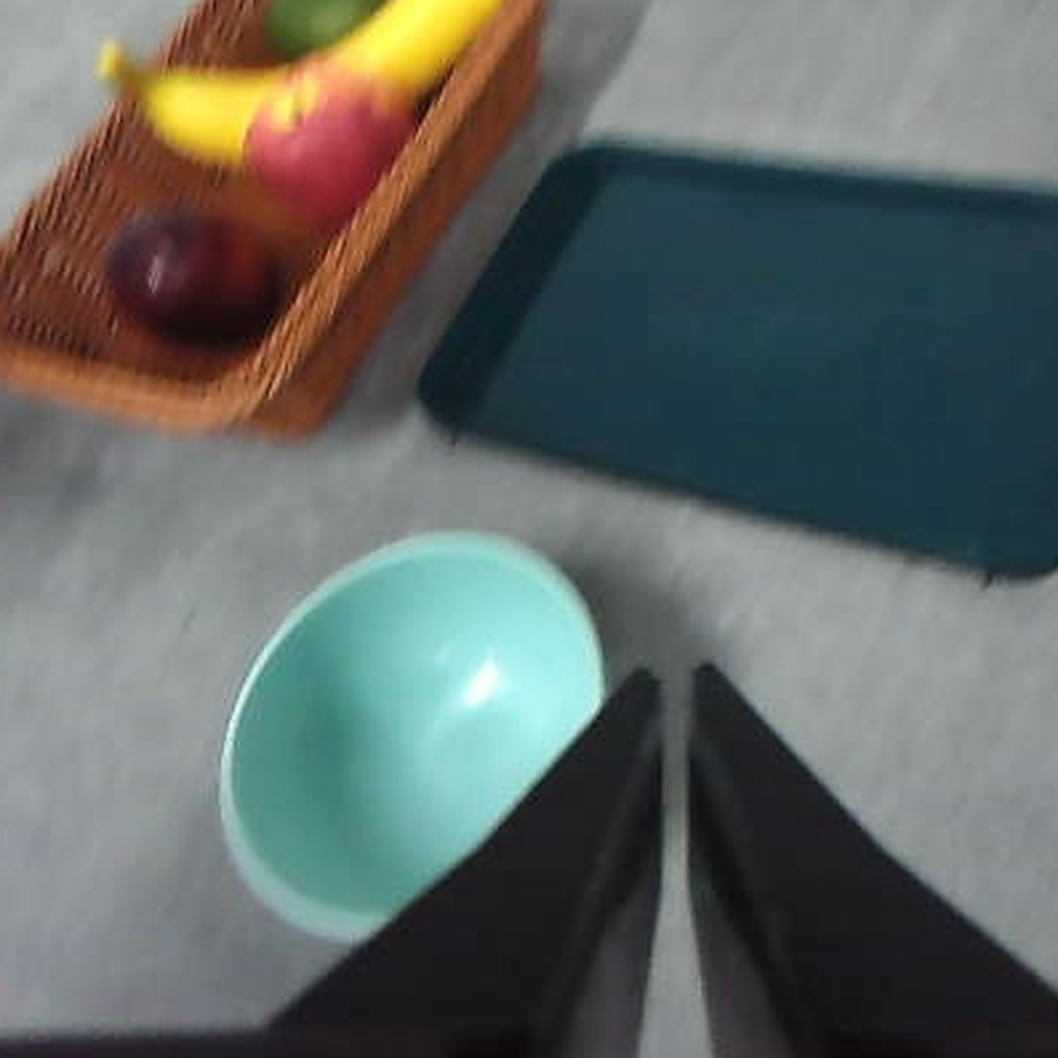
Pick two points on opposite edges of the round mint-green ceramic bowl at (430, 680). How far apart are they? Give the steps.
Real span ≈ 12.0 cm
Edges: (240, 873), (551, 562)
Apparent span = sqrt((551 - 240)^2 + (873 - 562)^2) = 440 px
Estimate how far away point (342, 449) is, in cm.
49.5
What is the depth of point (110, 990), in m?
0.395
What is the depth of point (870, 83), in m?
0.520
